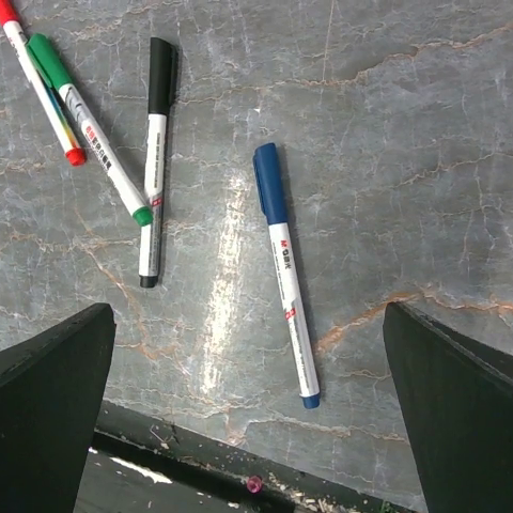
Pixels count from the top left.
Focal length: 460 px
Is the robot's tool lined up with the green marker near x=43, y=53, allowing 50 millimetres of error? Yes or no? No
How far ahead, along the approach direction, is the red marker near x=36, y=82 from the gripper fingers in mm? 181
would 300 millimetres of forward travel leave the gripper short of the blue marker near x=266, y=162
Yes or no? No
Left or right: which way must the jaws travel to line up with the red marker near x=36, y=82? left
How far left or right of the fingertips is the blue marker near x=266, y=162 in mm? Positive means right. 8
